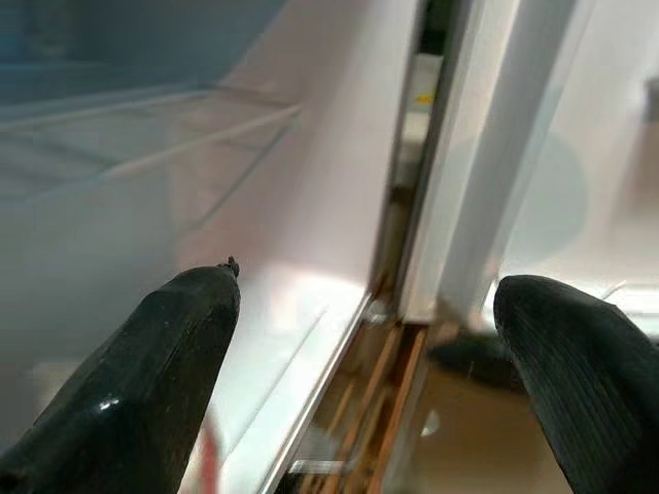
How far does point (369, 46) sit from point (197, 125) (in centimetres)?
17.2

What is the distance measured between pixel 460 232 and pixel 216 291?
1.071 feet

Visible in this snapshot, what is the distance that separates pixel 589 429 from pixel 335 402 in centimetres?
31.9

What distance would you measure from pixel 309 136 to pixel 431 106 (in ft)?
0.362

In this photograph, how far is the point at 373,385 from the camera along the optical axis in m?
0.391

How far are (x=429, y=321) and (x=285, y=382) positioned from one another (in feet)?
0.588

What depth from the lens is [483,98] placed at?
1.070 feet

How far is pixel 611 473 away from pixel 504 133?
30.8 cm

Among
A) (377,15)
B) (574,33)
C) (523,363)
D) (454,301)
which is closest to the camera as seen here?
(523,363)

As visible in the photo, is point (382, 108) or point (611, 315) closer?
point (611, 315)

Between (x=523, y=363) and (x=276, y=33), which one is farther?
(x=276, y=33)

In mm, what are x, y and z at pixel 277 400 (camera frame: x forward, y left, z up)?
(315, 43, -117)

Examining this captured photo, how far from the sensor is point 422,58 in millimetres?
327

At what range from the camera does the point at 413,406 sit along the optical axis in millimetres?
380

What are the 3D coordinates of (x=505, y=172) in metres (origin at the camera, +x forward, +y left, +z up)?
(0.332, -0.137, 0.059)

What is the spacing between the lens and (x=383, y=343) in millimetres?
436

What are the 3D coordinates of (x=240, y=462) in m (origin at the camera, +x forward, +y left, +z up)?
(0.270, 0.061, -0.140)

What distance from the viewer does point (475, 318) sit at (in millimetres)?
376

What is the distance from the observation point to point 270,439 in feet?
0.941

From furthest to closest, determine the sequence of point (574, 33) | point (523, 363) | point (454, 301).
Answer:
point (454, 301)
point (574, 33)
point (523, 363)

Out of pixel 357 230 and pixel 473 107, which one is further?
pixel 357 230

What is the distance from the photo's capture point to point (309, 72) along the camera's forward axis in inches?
13.85

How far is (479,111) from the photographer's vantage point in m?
0.331
